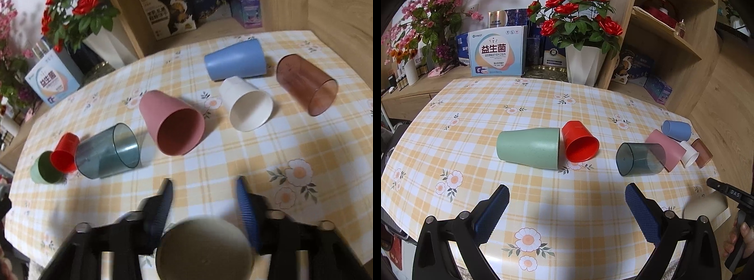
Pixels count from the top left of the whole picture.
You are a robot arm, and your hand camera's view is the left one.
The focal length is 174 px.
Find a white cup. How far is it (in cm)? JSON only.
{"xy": [248, 105], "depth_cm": 23.1}
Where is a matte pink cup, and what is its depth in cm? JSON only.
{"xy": [171, 124], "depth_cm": 27.3}
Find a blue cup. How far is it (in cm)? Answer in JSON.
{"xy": [236, 60], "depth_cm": 27.3}
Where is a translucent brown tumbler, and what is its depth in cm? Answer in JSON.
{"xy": [307, 84], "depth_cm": 20.3}
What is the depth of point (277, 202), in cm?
18.2
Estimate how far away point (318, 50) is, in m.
0.33
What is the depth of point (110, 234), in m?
0.06
